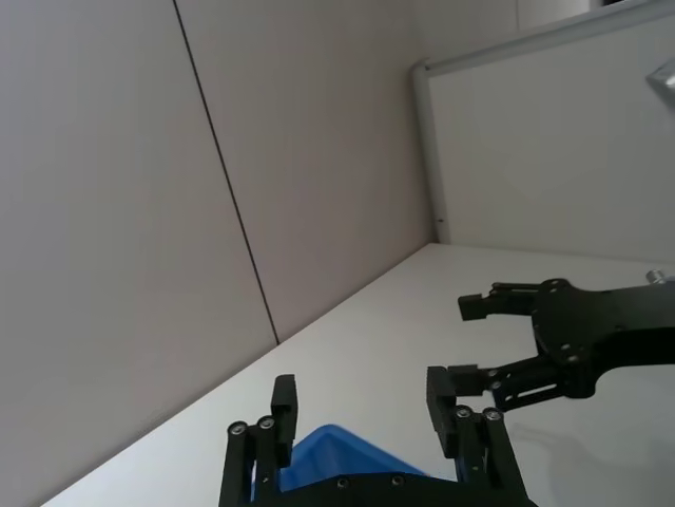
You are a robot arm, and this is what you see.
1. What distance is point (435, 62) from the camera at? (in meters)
0.706
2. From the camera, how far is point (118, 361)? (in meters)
0.470
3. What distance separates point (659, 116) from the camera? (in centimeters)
53.3
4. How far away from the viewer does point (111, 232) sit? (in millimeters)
453
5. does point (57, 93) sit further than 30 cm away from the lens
Yes.
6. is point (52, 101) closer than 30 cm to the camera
No.
